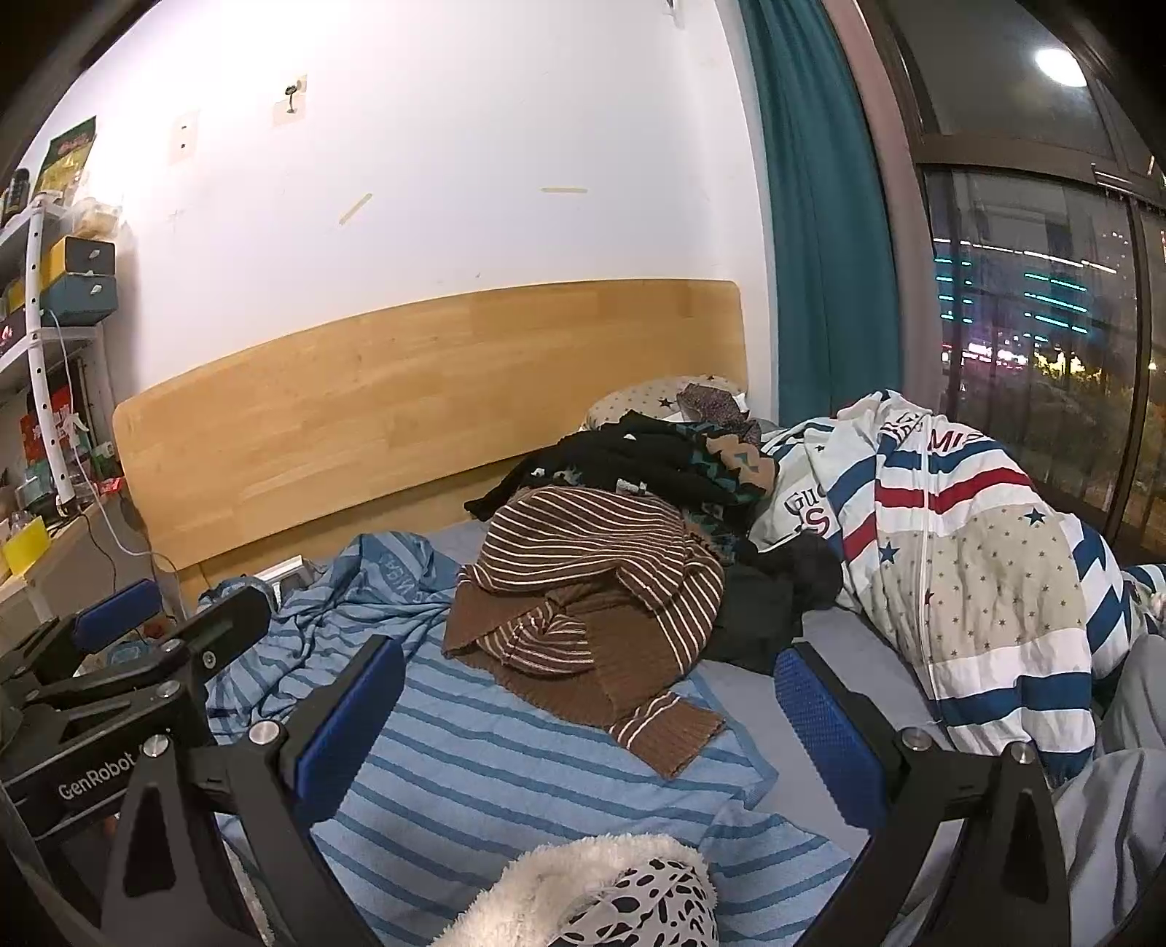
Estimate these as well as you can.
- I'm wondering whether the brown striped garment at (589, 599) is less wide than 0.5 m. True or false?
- true
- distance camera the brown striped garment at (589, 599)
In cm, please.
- The brown striped garment at (589, 599) sits about 55.3 cm away.
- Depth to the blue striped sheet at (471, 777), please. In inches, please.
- About 16.1 in from the camera.
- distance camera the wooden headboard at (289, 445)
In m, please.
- Estimated at 0.691 m.
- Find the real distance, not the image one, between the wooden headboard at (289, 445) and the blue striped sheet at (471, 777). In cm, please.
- 64.6 cm or so.
